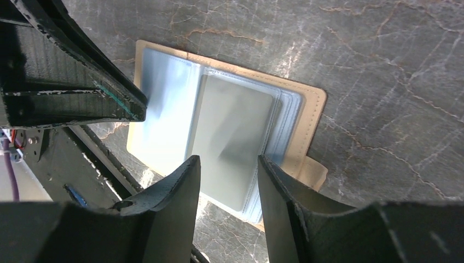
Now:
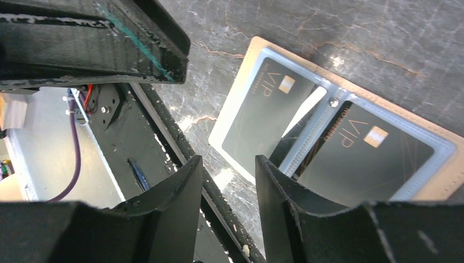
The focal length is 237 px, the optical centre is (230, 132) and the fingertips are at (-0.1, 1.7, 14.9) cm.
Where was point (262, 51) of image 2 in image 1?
[145, 52]
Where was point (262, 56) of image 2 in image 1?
[147, 56]
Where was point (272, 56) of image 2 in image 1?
[154, 54]
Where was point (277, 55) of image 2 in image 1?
[157, 52]
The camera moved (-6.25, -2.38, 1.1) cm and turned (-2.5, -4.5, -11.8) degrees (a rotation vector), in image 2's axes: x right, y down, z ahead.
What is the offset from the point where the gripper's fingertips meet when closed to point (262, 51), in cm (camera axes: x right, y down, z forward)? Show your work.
Match in image 1: (145, 52)
Lens distortion: small
Without the rotation = (145, 52) rotated by (2.5, 4.5, 11.8) degrees = (183, 28)
Shift in x = 183 - 262 = -79 px
Pixels from centre = 183 - 230 = -47 px
Depth = (focal length × move right - pixels from centre × move ahead) / shift = (237 × (-6.25) - (-47) × 1.1) / (-79) = (-1481.25 - (-51.7)) / (-79) = -1429.55 / (-79) = 18.1 cm
Right of the camera = (x - centre x) × depth / focal length = (262 - 230) × 18.1 / 237 = 2.4 cm
Down from the camera = (y - centre y) × depth / focal length = (51 - 132) × 18.1 / 237 = -6.2 cm
Offset = (right, down, depth) - fingertips = (2.4, -6.2, 18.1) - (-0.1, 1.7, 14.9) = (2.5, -7.9, 3.2) cm
Between the fingers? no
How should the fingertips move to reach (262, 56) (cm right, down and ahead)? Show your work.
Match in image 1: (147, 56)
Lens distortion: small
Without the rotation = (147, 56) rotated by (2.5, 4.5, 11.8) degrees = (184, 33)
Shift in x = 184 - 262 = -78 px
Pixels from centre = 184 - 230 = -46 px
Depth = (focal length × move right - pixels from centre × move ahead) / shift = (237 × (-6.25) - (-46) × 1.1) / (-78) = (-1481.25 - (-50.6)) / (-78) = -1430.65 / (-78) = 18.3 cm
Right of the camera = (x - centre x) × depth / focal length = (262 - 230) × 18.3 / 237 = 2.5 cm
Down from the camera = (y - centre y) × depth / focal length = (56 - 132) × 18.3 / 237 = -5.9 cm
Offset = (right, down, depth) - fingertips = (2.5, -5.9, 18.3) - (-0.1, 1.7, 14.9) = (2.6, -7.6, 3.4) cm
Between the fingers? no
